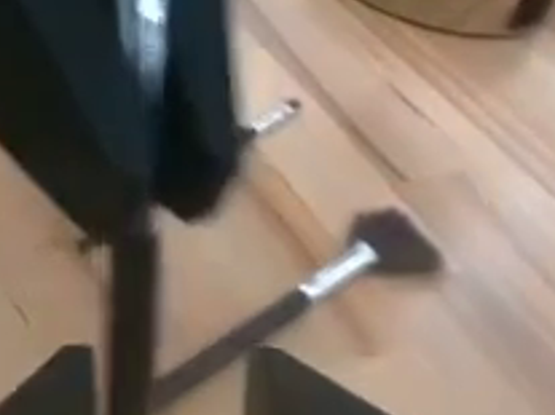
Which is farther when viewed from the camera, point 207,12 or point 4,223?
point 4,223

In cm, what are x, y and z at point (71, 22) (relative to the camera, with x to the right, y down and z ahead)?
(-2.0, -1.8, 8.2)

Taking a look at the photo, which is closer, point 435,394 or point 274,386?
point 274,386

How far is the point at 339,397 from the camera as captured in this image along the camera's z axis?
0.092 m

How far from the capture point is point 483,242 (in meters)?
0.357

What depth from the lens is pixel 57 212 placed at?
0.302 m

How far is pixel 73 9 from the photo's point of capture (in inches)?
3.26

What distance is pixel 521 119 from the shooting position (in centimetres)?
44.0

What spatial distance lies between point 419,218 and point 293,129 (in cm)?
6.6

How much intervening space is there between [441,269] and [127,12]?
10.32 inches

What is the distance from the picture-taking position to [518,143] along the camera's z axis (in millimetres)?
422

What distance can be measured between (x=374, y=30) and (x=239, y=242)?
0.646ft

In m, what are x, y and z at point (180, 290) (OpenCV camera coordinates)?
(-0.033, 0.028, 0.290)

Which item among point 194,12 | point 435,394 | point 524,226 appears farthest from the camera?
point 524,226

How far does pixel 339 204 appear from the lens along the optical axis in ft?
1.150

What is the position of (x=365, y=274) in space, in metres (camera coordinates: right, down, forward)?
(0.030, 0.024, 0.322)

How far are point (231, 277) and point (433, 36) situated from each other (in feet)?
0.774

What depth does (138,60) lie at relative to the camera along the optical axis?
0.087m

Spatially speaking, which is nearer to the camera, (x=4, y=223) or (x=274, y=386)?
(x=274, y=386)

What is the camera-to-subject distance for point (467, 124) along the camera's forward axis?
42.3 cm

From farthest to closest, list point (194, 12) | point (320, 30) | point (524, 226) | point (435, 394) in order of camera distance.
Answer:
point (320, 30) → point (524, 226) → point (435, 394) → point (194, 12)

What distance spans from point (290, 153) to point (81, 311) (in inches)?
5.12

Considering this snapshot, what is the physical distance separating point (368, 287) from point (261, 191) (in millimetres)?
57
